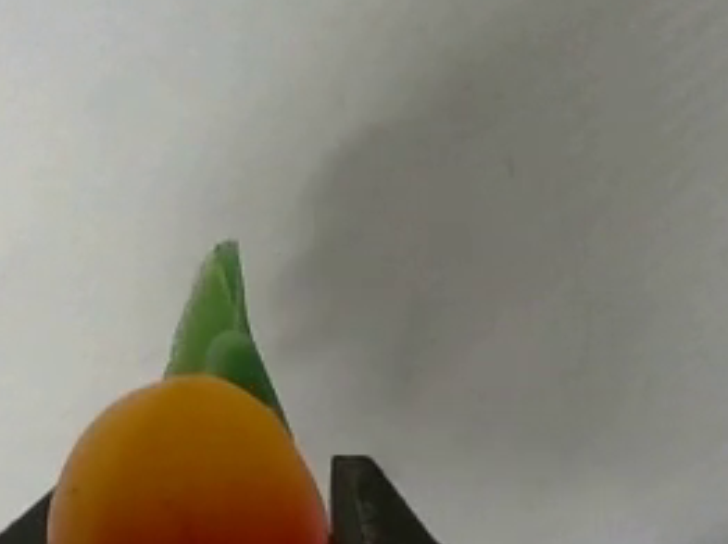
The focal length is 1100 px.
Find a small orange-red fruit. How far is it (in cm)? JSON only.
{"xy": [190, 534], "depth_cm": 9.7}
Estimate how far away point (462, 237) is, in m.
0.189
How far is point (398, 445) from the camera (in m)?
0.218
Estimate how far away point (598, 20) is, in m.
0.164
